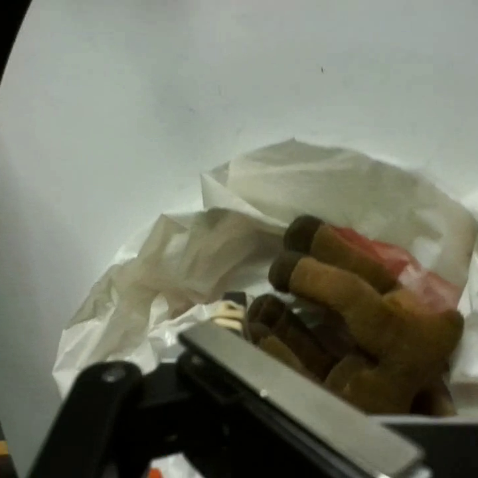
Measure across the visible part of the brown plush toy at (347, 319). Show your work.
True size ≈ 11.7 cm
Edge pixels: (270, 271), (442, 378)
Size in pixels = √((442 − 270)² + (378 − 271)²) = 203 px
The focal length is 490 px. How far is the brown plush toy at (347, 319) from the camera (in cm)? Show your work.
Depth = focal length × true size ÷ size in pixels = 490 × 11.7 ÷ 203 = 28.2 cm
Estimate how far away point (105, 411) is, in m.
0.09
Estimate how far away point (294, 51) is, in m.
0.32
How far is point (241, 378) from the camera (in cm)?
9.9
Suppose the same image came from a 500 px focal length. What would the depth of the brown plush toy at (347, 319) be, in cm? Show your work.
Depth = focal length × true size ÷ size in pixels = 500 × 11.7 ÷ 203 = 28.8 cm
